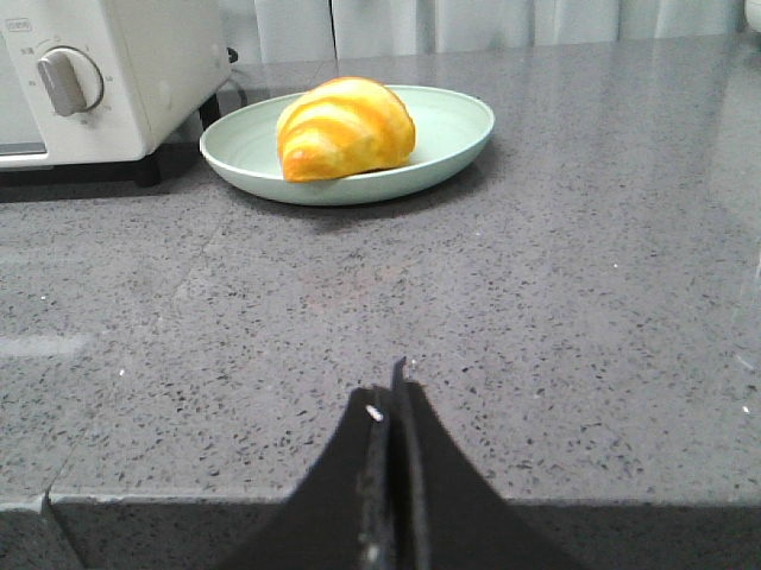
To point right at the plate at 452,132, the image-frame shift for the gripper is up.
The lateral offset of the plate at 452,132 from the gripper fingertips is 4.9 cm to the right.
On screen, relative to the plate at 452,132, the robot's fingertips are lower.
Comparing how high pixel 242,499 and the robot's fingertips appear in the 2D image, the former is lower.
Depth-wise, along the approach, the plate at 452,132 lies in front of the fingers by 33.2 cm.
